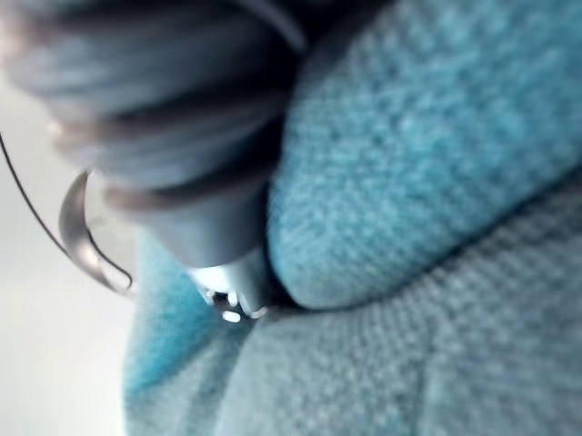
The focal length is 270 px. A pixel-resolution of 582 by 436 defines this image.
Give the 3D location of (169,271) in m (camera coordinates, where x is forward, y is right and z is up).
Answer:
(0.090, -0.037, -0.014)

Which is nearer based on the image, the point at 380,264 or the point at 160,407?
the point at 380,264

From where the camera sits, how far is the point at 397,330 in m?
0.062

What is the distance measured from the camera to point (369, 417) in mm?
58

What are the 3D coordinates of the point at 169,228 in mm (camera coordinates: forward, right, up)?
(67, -27, 0)

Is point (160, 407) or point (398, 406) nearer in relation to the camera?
point (398, 406)

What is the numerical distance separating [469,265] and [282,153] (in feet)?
0.151

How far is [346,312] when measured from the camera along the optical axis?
74mm

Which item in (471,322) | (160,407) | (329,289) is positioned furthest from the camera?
(160,407)

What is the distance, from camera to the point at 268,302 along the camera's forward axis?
88 mm

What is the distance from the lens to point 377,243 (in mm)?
61

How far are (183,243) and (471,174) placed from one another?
67 millimetres

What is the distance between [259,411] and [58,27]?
95 mm

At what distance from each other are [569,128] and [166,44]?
0.068 meters

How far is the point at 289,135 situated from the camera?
6.0cm

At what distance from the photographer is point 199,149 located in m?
0.058

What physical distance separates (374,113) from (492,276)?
39 millimetres

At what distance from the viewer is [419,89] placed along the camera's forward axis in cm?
5.0

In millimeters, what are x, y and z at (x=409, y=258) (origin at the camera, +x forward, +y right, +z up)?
(61, 28, -7)

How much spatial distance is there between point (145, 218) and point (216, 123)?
29 mm

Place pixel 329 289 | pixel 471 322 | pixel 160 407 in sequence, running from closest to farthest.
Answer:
1. pixel 471 322
2. pixel 329 289
3. pixel 160 407

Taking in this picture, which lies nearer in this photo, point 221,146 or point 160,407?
point 221,146

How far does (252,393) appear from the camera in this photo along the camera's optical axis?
81 mm
